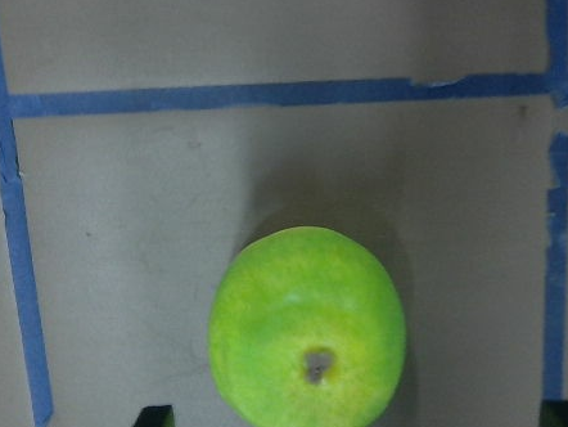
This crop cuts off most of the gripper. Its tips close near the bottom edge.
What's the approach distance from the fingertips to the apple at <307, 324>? About 42 millimeters.
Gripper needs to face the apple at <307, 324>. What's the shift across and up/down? Left 12 millimeters, up 11 millimeters.
